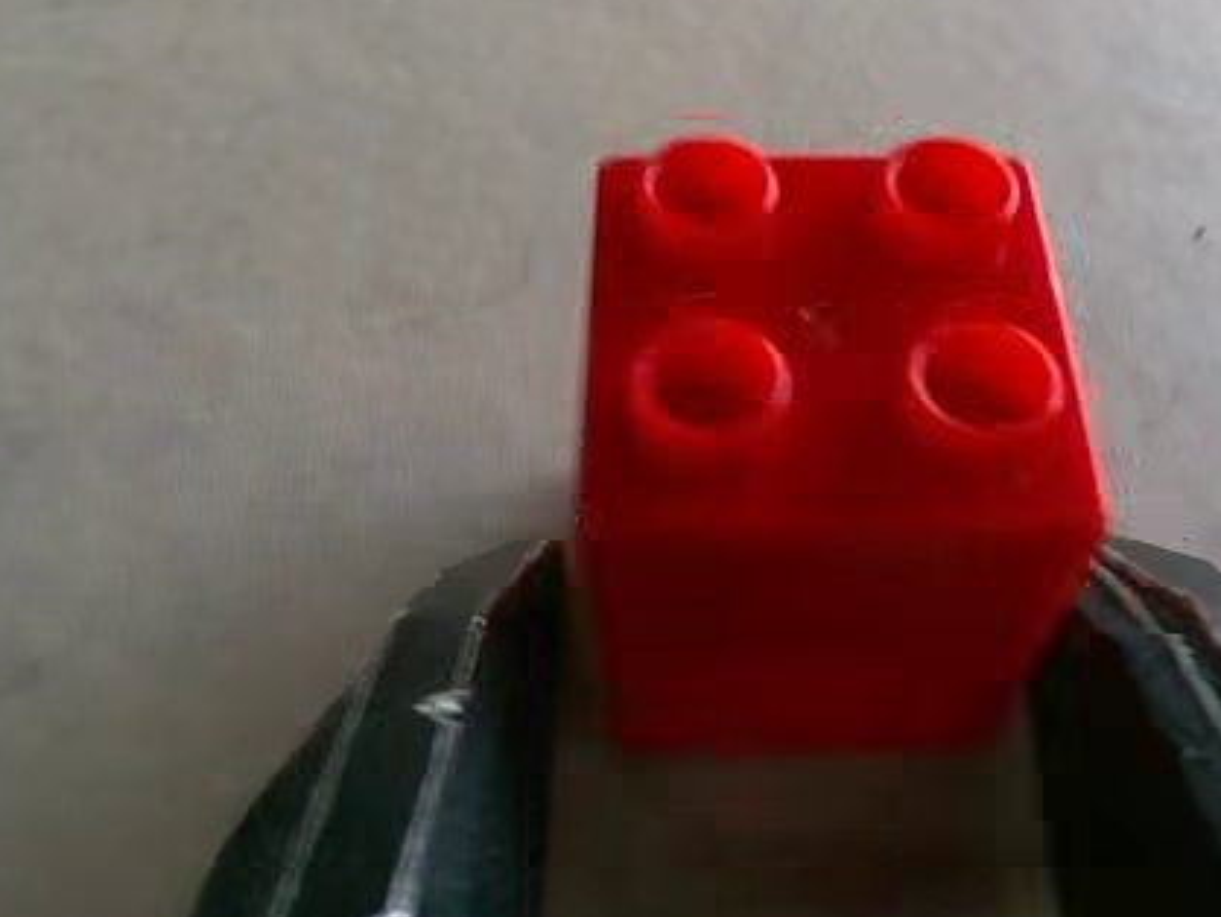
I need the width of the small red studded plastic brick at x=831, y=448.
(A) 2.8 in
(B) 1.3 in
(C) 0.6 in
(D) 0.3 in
B
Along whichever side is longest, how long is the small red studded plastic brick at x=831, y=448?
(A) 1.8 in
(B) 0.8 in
A
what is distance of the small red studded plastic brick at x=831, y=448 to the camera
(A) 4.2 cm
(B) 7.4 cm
B
